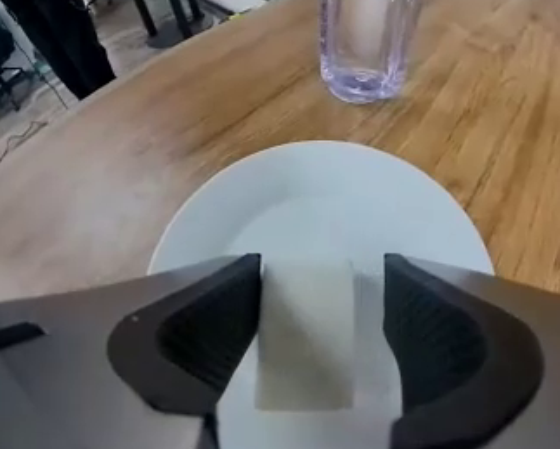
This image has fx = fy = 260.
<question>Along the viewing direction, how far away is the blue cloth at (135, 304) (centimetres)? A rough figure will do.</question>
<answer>No blue cloth in view, so I can't say.</answer>
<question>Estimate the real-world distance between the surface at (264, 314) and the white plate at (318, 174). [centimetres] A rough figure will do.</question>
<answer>Approximately 7 cm</answer>
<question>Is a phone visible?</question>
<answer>No</answer>
